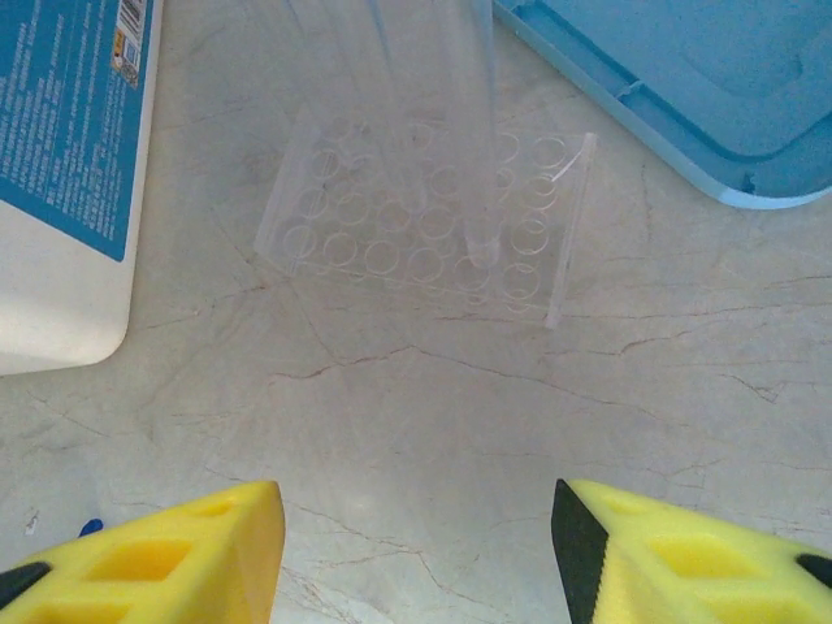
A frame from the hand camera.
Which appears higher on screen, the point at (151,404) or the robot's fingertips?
The point at (151,404)
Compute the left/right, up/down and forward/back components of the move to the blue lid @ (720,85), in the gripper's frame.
13.9 cm to the right, 6.4 cm up, 18.5 cm forward
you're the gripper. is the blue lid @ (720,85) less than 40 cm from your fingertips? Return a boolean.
True
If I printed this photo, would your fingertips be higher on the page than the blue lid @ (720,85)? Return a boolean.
False
